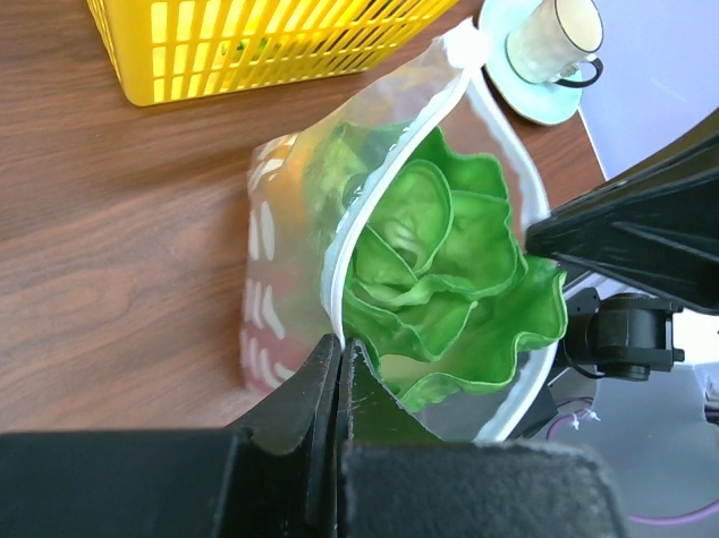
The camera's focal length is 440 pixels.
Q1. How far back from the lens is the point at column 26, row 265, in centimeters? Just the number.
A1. 33.1

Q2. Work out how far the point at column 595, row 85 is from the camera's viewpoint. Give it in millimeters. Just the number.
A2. 677

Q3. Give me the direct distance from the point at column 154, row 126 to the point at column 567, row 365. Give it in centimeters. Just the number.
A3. 52.3

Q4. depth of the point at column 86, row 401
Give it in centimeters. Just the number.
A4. 33.5

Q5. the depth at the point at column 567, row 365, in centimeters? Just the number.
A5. 53.9

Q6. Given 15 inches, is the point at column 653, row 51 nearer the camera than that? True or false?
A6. false

